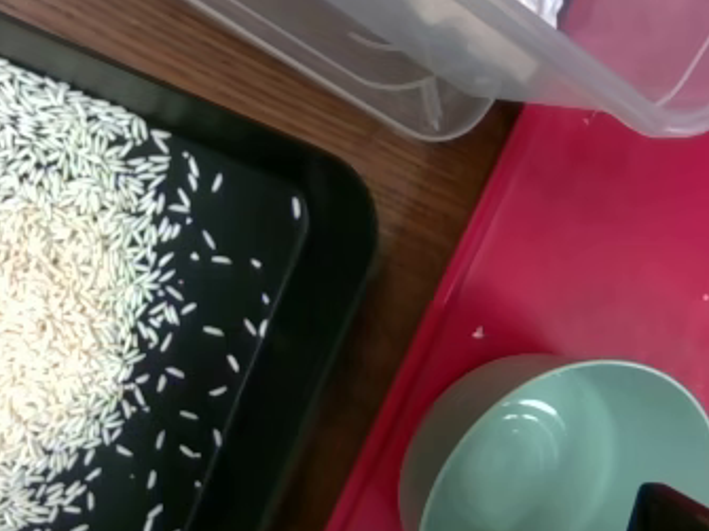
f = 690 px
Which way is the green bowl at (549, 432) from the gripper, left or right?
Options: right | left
right
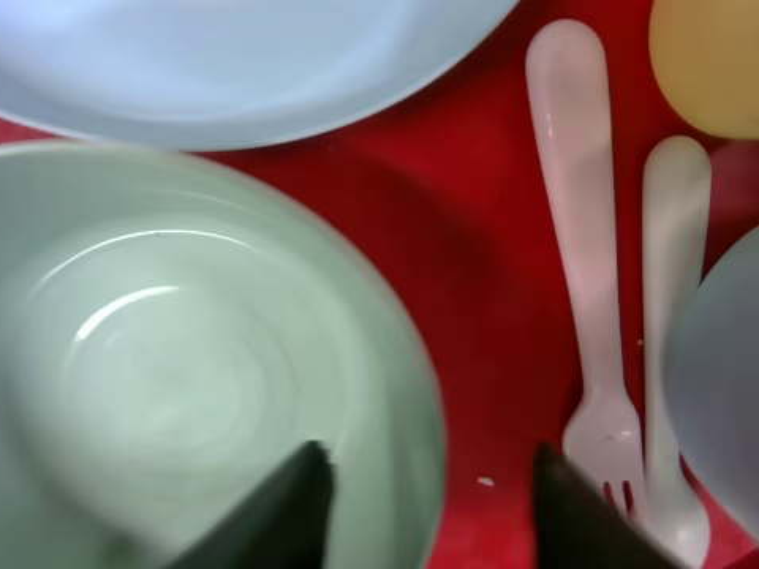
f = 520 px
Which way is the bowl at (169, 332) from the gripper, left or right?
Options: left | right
left
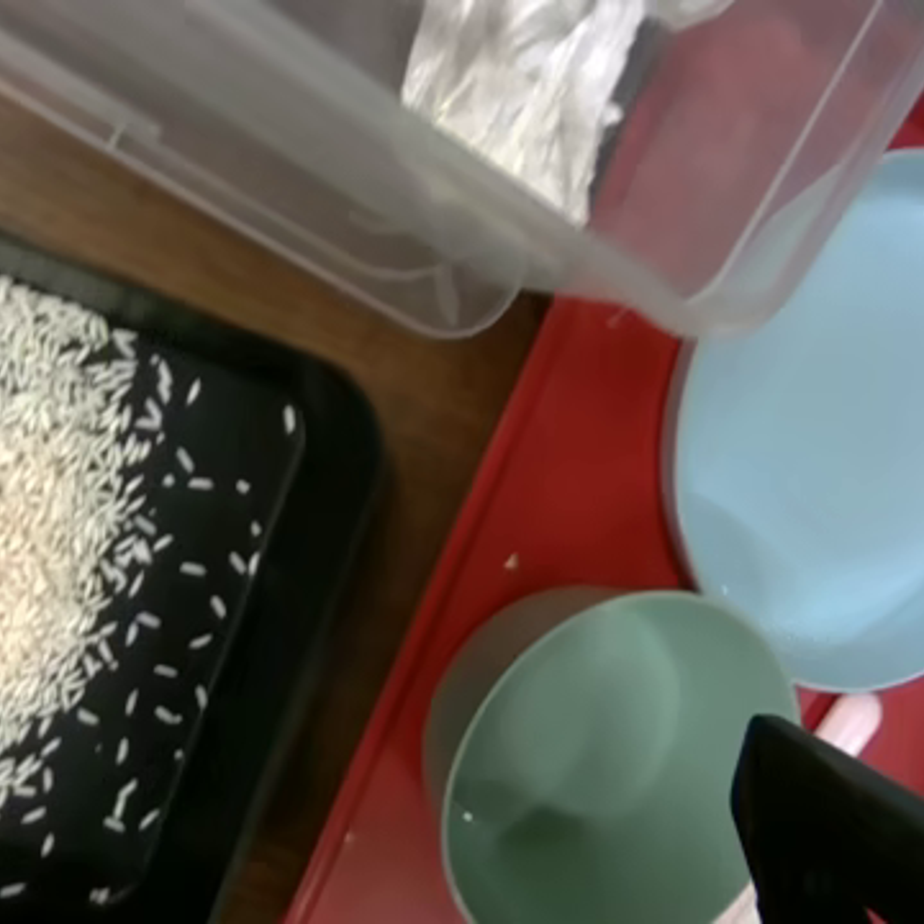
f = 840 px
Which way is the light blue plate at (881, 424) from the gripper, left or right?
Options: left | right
right
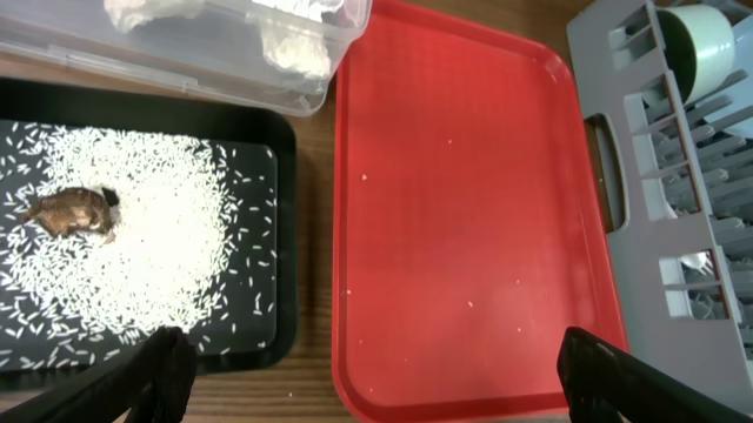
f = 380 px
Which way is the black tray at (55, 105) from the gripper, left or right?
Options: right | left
left
